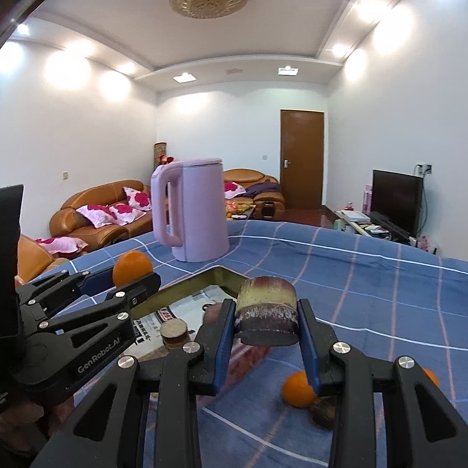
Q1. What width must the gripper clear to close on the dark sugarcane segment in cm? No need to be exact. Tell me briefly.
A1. It's about 3 cm across.

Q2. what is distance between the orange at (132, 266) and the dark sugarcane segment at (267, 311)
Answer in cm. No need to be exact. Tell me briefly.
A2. ~12 cm

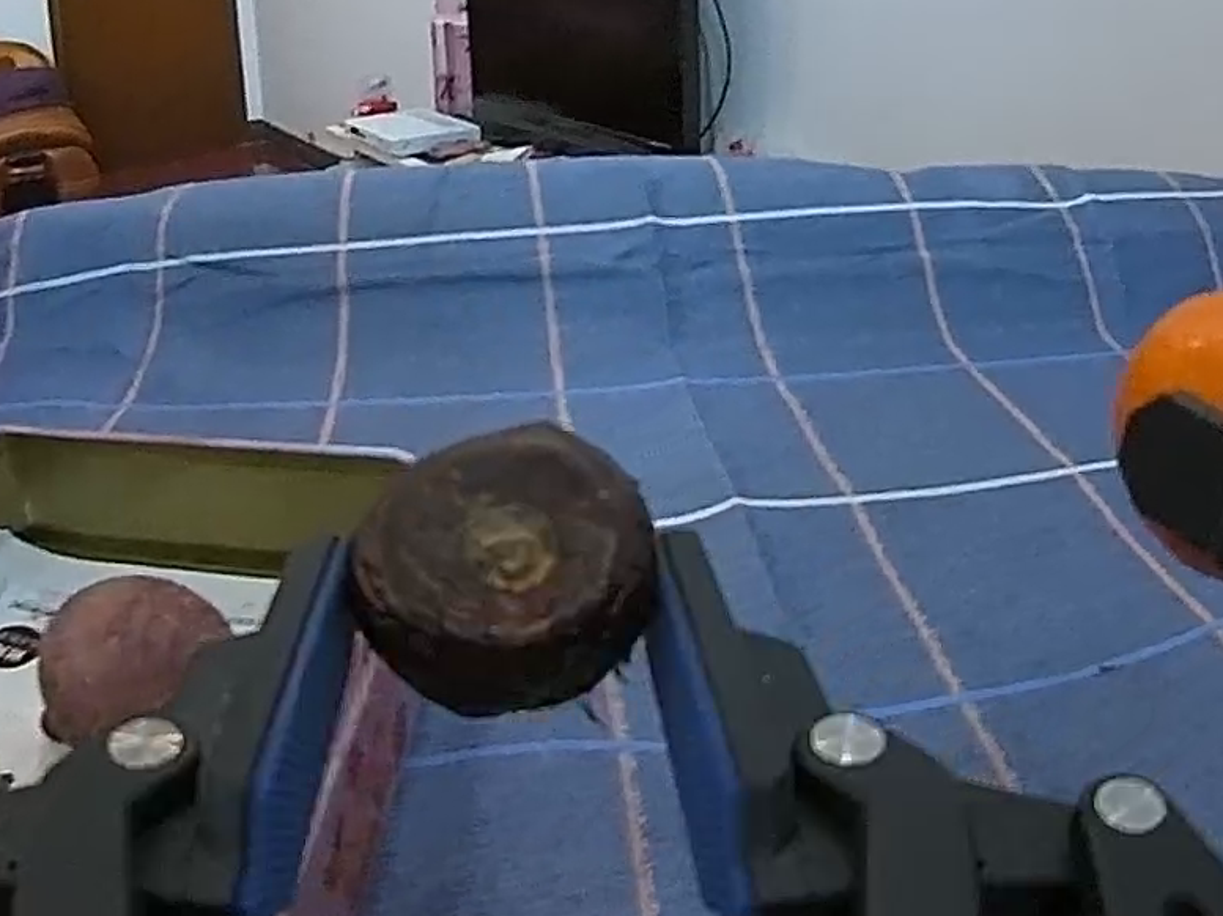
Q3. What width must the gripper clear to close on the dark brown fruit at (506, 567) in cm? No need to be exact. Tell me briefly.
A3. It's about 4 cm across.

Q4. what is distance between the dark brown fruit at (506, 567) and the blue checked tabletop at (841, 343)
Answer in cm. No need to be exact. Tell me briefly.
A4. ~33 cm

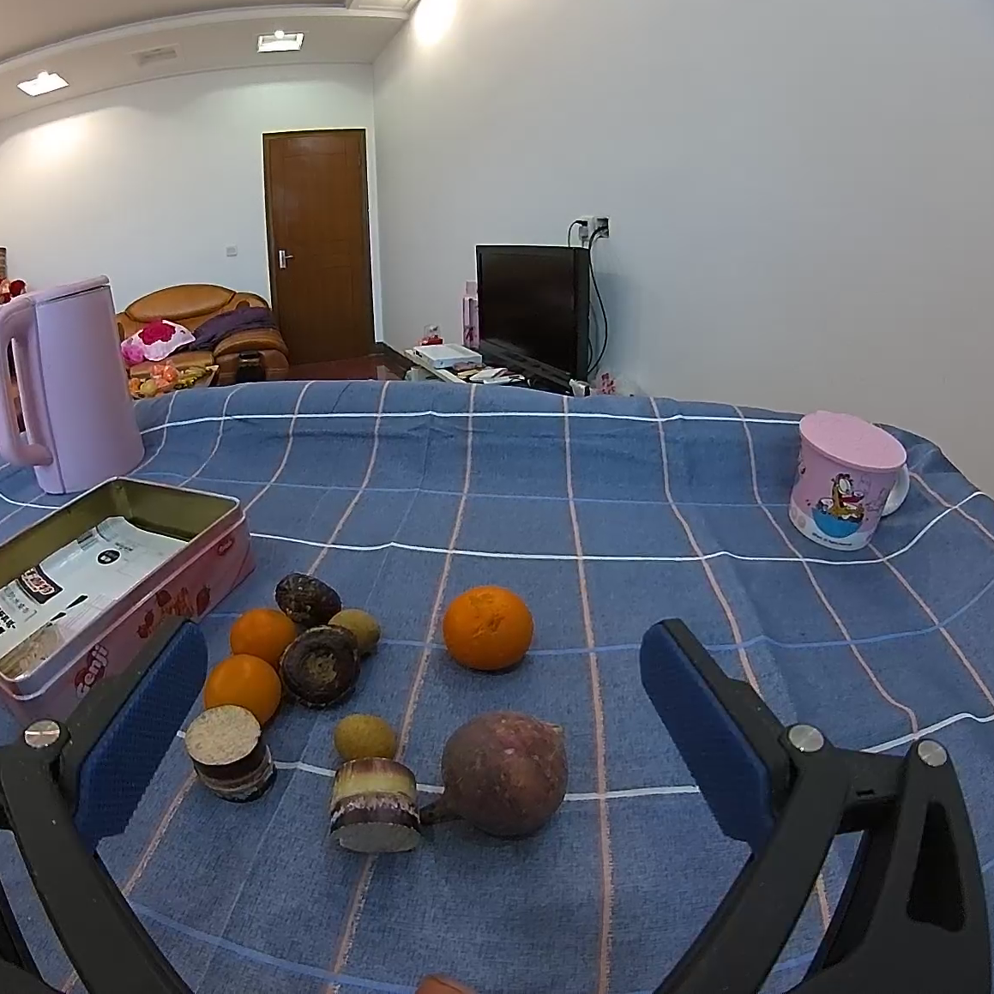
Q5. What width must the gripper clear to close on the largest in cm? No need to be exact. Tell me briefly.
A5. It's about 5 cm across.

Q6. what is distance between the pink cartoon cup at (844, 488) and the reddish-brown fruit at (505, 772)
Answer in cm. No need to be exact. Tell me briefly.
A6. ~34 cm

